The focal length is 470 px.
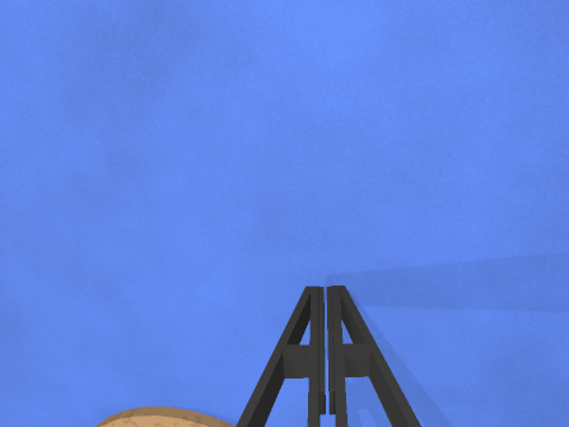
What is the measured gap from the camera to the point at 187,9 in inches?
4.44

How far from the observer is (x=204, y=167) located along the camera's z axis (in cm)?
13.0

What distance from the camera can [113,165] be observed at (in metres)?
0.138

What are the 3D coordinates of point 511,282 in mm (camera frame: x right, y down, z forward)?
(59, 18, 118)

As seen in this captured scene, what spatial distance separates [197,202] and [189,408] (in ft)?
0.263

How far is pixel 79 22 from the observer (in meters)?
0.122

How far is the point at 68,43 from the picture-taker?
126 millimetres

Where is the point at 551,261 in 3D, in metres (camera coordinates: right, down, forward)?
(0.067, 0.012, 0.112)

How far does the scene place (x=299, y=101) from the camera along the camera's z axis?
114 millimetres

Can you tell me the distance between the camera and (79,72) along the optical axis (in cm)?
12.8

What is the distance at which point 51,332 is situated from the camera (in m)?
0.174

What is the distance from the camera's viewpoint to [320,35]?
10.6 cm

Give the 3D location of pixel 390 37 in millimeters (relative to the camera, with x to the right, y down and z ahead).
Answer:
(24, -40, 102)
